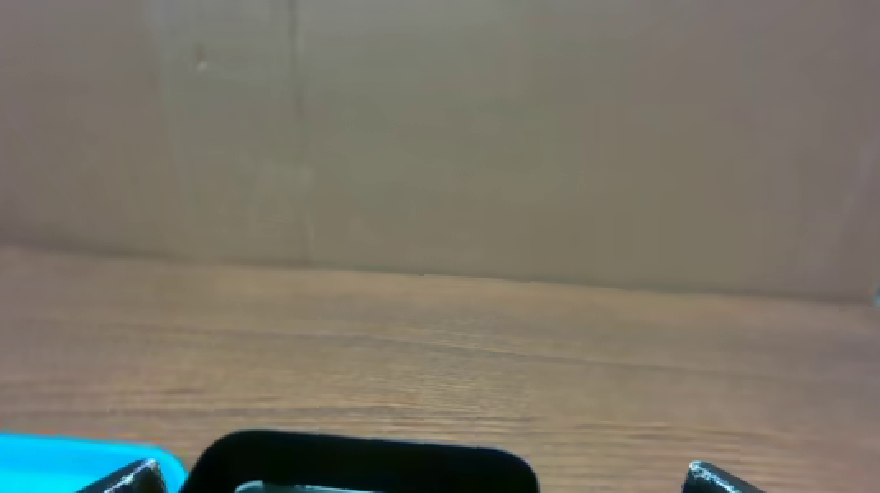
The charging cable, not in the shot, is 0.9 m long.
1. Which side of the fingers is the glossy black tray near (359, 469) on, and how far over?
0.037 meters left
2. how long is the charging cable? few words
0.9 m long
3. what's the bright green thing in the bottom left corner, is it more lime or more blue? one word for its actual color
Blue
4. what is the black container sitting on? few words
a wood-grain surface
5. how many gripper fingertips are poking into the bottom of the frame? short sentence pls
There are two gripper fingertips in view.
